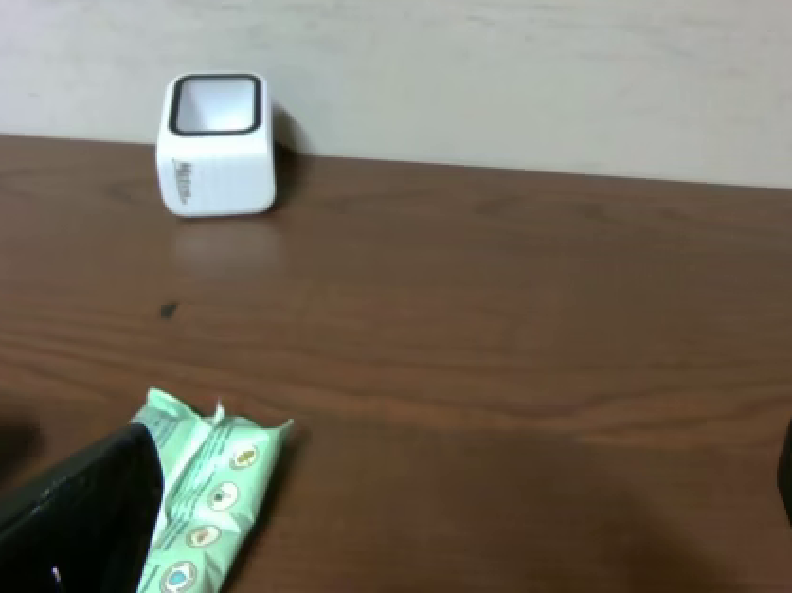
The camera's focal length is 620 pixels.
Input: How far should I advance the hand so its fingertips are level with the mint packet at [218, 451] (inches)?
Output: 5.3in.
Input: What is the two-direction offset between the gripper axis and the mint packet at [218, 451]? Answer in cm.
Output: 10.6cm left and 12.1cm down.
